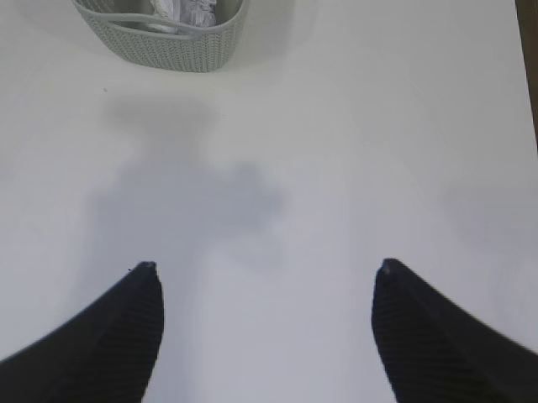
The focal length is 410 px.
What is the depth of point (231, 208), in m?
0.392
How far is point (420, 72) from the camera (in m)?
0.452
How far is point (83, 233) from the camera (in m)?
0.373
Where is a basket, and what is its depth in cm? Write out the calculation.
Pixel: (172, 47)
Endpoints: (97, 36), (239, 36)
Apparent size = 239 − 97 = 142 px
Physical size ≈ 12.7 cm
Distance from the camera = focal length × physical size ÷ apparent size = 410 × 12.7 ÷ 142 = 36.7 cm
